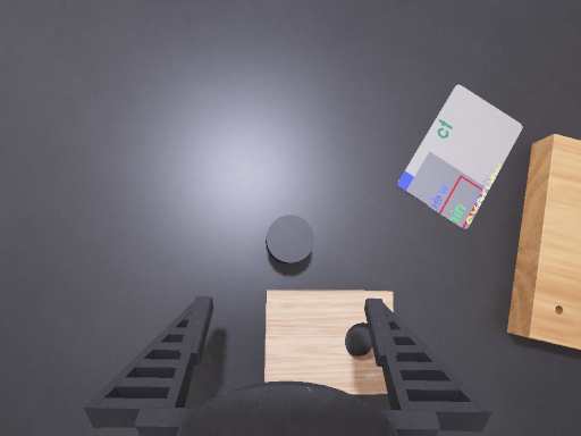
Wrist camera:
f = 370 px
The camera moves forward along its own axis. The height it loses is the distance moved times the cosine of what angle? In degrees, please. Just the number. 9
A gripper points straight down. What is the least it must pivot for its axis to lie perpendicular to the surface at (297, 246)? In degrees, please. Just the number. 0
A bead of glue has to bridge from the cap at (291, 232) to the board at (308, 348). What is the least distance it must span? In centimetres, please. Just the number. 1.6
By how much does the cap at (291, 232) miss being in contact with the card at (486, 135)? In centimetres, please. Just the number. 6.7
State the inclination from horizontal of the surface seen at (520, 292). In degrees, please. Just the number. 90
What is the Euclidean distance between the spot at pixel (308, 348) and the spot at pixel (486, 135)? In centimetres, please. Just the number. 18.2
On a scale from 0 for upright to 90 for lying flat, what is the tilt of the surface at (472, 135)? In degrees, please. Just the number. 90
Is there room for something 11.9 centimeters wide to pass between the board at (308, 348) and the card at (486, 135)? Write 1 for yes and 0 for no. 0
